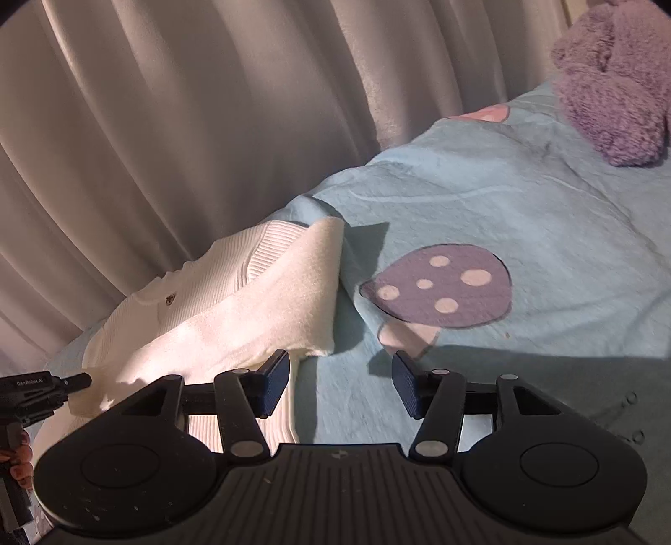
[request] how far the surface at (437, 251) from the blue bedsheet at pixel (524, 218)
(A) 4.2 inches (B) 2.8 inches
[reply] B
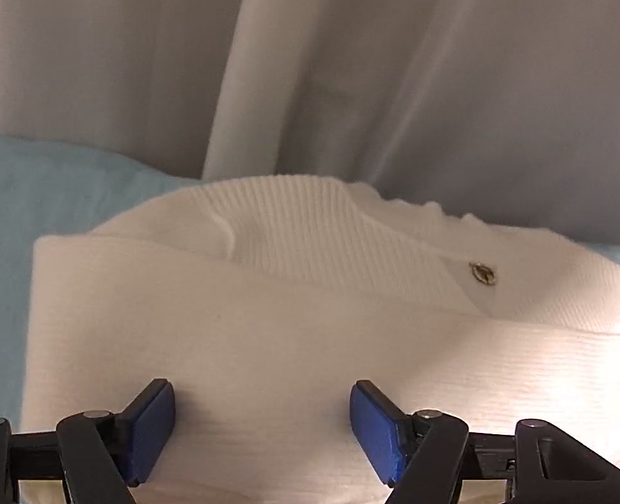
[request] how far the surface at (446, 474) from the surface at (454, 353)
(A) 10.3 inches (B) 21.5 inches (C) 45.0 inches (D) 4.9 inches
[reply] D
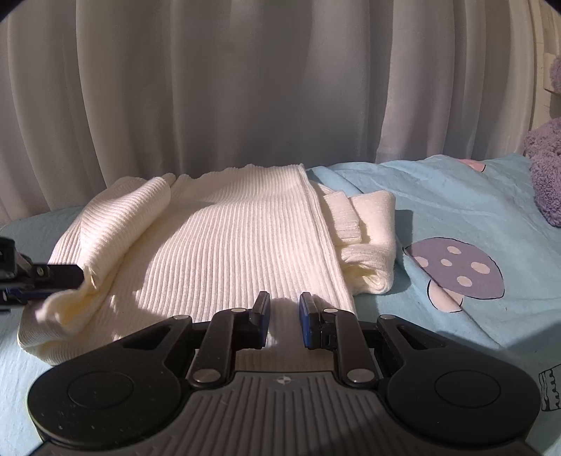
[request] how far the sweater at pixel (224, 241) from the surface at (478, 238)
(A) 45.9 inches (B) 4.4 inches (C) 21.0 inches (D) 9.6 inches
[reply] D
